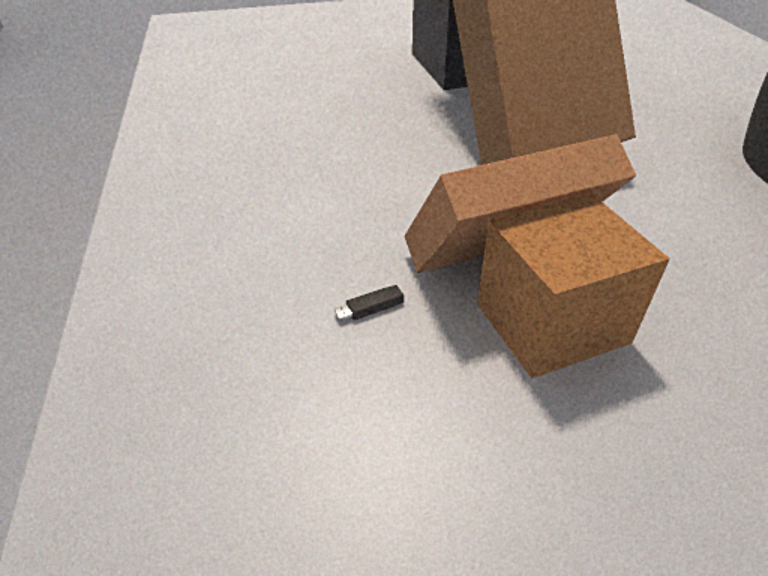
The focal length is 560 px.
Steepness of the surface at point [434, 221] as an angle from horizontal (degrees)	90
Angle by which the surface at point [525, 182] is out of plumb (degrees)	58
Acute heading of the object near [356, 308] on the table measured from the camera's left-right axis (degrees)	25
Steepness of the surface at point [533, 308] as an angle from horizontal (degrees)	90
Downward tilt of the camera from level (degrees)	43
